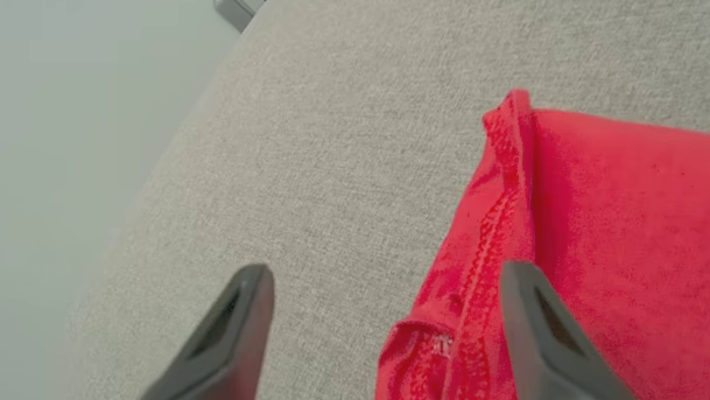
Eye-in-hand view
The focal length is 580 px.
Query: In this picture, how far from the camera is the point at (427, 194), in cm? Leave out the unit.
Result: 23.5
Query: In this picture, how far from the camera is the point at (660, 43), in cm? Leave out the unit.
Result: 19.8
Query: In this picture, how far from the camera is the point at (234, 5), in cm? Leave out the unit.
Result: 110.1
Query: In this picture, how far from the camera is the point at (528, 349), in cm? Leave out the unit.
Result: 8.7
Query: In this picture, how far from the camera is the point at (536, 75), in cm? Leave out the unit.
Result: 23.0
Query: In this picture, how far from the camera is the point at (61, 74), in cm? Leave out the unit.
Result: 95.4
